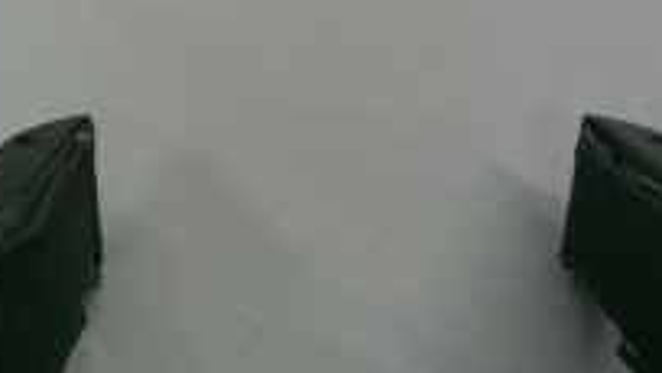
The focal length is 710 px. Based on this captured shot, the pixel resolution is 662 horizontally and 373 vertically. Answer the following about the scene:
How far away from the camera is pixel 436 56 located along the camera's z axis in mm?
127

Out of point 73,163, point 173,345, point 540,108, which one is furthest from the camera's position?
point 540,108

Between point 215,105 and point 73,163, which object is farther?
point 215,105

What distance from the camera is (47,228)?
0.234 ft

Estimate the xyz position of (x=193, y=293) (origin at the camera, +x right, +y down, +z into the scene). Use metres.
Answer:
(-0.021, 0.016, 0.106)

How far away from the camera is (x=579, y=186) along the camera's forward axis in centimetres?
9.2

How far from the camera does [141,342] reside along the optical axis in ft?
0.337

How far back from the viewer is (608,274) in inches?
3.41

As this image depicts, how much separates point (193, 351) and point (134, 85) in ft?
0.153

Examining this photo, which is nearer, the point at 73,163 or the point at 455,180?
the point at 73,163

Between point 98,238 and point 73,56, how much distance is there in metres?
0.037

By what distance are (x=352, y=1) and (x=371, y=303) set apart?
0.057 meters

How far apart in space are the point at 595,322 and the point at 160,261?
65 mm

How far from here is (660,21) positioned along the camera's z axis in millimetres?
133

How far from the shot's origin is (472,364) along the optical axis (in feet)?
0.345

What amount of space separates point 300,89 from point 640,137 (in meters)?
0.056

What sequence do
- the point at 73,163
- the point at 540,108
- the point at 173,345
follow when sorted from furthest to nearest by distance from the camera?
the point at 540,108 → the point at 173,345 → the point at 73,163

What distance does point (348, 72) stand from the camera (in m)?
0.124

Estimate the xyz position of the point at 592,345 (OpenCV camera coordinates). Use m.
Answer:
(0.038, 0.023, 0.108)

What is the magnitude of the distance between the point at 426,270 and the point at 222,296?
31mm

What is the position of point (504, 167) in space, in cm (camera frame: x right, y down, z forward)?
(2.8, -0.3, 11.8)

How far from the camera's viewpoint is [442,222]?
11.4cm
